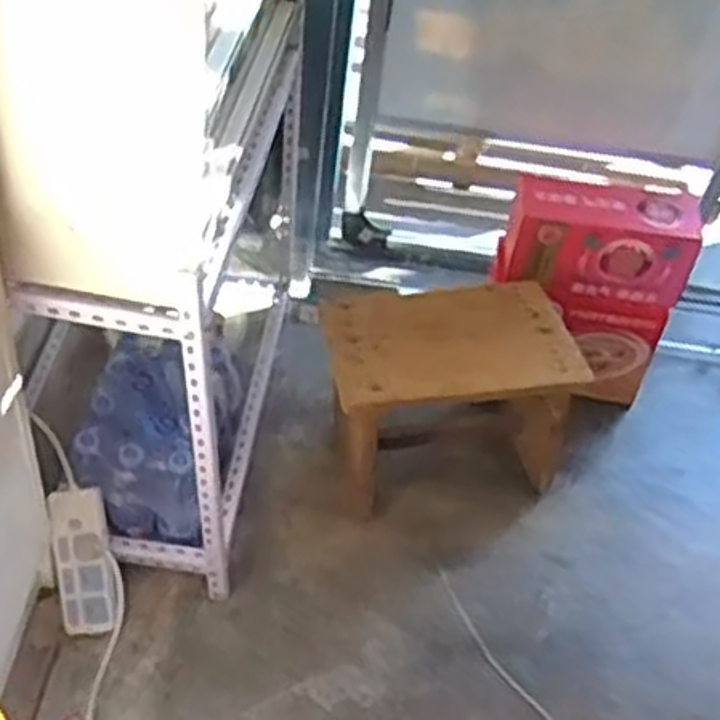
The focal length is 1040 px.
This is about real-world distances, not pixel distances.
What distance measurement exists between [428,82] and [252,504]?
2.426 feet

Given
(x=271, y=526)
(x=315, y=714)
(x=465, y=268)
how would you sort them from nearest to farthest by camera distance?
1. (x=315, y=714)
2. (x=271, y=526)
3. (x=465, y=268)

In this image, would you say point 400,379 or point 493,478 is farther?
point 493,478

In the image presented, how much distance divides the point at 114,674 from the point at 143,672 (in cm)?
3.8

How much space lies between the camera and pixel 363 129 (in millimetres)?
2046

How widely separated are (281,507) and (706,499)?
2.192 feet

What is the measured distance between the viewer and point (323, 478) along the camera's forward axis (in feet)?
5.308

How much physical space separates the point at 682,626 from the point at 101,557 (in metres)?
0.817

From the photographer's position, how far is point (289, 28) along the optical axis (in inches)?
56.49

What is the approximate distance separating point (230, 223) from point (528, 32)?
76.1 cm

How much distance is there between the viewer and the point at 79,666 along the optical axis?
1347 millimetres

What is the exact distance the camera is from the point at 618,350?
1.673 metres

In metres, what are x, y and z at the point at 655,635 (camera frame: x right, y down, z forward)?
(0.413, 0.387, 1.466)

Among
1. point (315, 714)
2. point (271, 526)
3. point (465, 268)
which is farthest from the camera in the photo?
point (465, 268)

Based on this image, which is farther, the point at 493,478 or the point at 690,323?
the point at 690,323

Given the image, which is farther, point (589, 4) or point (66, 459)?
point (589, 4)

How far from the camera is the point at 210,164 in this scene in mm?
1119

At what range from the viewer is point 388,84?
178.9cm

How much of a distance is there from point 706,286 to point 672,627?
691 millimetres

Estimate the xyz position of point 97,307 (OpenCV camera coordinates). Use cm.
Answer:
(-27.4, -5.5, 107.0)

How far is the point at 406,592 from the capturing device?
1469 mm

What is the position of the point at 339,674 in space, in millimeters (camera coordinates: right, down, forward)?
(-28, 421, 1383)

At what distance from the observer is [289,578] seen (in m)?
1.469
